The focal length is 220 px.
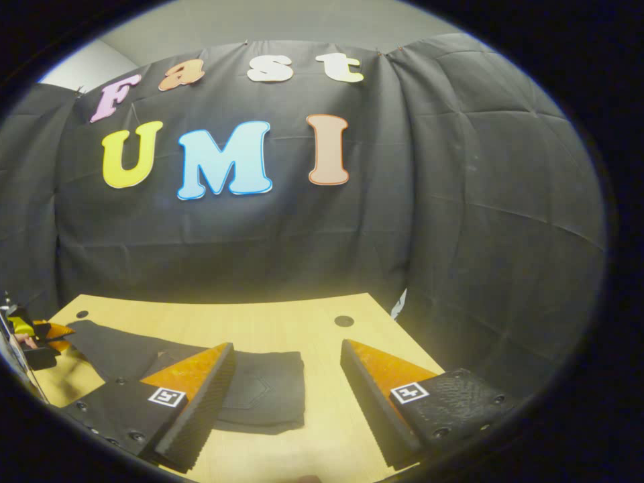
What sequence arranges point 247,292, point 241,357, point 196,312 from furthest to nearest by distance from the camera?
point 247,292
point 196,312
point 241,357

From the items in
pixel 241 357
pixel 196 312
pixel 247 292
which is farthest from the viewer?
pixel 247 292

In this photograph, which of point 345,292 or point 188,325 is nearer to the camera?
point 188,325

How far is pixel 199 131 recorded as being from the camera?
57.5 cm

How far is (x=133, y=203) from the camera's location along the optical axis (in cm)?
54.4

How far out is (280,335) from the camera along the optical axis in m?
0.448

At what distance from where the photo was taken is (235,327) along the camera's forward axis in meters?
0.456

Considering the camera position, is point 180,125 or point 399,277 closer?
point 180,125

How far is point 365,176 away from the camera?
0.771 metres

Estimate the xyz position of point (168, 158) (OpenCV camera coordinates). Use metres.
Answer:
(-0.543, -0.356, 0.565)

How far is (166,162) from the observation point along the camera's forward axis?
0.565 m

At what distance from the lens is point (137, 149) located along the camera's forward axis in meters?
0.519

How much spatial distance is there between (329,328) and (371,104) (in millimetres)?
974

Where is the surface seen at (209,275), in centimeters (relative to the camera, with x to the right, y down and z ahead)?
(-38.4, 13.3, 64.7)

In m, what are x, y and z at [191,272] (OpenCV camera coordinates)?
(-0.452, 0.124, 0.631)

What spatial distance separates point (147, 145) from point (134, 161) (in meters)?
0.090

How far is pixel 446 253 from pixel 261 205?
2.240 ft

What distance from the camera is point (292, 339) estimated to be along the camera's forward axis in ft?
1.442

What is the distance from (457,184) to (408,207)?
23.9cm

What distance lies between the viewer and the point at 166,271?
23.91 inches

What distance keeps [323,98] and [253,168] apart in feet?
1.479

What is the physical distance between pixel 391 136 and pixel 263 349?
0.932 m

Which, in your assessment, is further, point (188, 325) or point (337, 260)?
point (337, 260)
